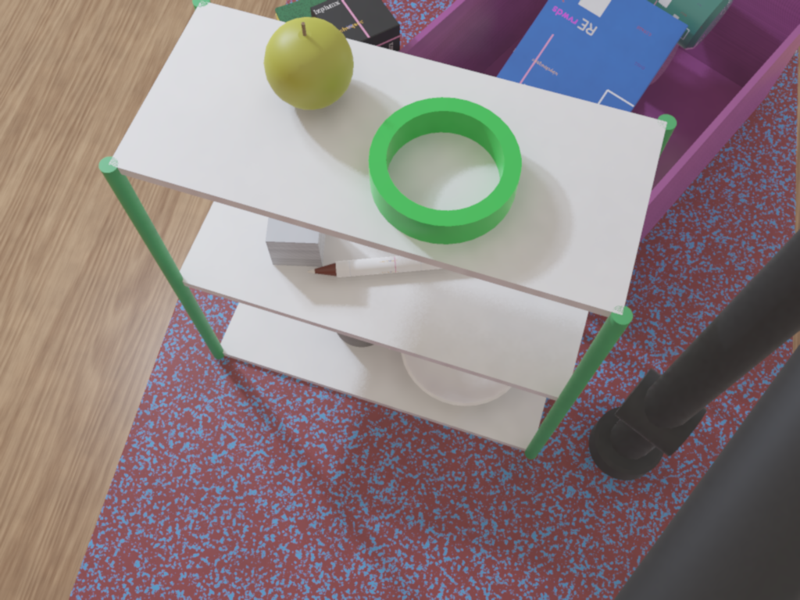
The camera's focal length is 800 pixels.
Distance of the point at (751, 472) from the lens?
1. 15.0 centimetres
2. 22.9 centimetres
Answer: 2
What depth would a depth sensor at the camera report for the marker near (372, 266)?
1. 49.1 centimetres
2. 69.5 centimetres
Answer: 2
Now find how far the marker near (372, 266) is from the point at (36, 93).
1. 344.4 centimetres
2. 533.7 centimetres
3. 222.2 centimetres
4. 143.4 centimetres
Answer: 4
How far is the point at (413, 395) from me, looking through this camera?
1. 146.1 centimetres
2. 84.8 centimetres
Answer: 2
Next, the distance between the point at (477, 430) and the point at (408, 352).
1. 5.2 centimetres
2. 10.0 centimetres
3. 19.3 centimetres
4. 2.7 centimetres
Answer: 3
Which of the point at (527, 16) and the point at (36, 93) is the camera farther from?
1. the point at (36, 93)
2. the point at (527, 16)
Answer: 1
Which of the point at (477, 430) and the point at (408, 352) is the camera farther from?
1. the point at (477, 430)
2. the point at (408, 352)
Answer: 1
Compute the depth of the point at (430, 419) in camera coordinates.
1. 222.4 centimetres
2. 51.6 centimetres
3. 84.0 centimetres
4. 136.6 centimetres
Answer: 3
